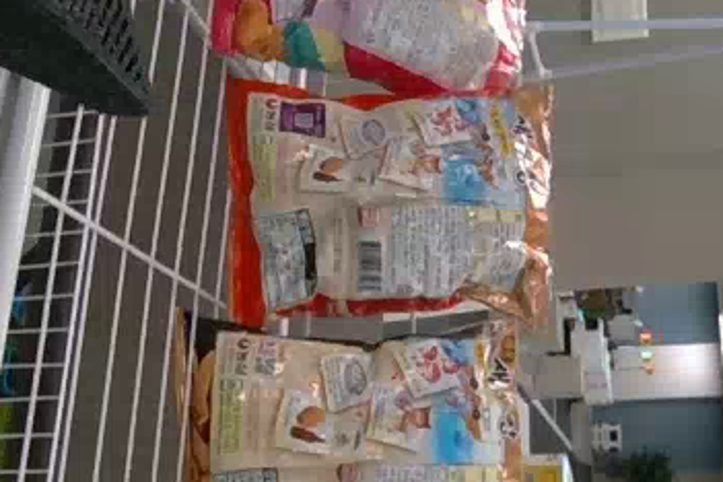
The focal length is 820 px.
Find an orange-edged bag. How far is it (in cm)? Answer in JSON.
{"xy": [375, 204], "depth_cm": 49.8}
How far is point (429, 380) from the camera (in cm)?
47.9
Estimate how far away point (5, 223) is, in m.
0.327
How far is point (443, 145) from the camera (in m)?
0.517
